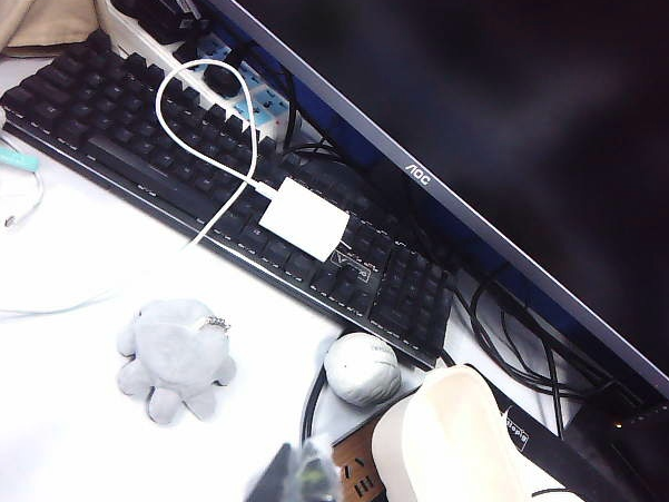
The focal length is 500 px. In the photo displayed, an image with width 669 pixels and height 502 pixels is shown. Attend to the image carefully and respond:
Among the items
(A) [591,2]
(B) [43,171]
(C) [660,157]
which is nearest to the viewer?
(A) [591,2]

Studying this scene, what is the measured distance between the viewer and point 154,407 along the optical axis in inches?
13.62

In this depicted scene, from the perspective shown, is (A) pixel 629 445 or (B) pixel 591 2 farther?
(A) pixel 629 445

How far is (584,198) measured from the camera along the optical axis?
15.10 inches

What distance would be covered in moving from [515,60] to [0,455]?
41.1 centimetres

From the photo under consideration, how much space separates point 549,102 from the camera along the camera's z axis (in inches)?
14.06

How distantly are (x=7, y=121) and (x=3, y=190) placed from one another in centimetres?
5.9

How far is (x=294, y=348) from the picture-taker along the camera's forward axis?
0.439m

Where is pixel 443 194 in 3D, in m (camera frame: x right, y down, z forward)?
(0.095, -0.049, 0.439)

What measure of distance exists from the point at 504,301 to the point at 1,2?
1.900ft

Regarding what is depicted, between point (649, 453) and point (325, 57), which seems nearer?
point (325, 57)

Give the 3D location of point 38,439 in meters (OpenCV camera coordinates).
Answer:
(-0.179, 0.114, 0.310)

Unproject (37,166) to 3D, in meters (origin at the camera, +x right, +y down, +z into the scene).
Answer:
(-0.228, -0.065, 0.395)

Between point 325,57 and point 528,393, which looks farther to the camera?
point 528,393

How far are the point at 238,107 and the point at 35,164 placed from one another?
0.701ft

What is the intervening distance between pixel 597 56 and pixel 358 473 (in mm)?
325

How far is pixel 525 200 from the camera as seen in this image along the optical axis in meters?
0.408

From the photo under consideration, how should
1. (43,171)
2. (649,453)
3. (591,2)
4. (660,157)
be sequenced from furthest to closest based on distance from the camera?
(649,453), (43,171), (660,157), (591,2)

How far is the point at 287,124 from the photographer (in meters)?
0.572

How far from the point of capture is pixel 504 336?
0.596 meters

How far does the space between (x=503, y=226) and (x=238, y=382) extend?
25.4 centimetres

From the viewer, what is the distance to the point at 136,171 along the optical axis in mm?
421

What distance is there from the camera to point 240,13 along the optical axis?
0.433m
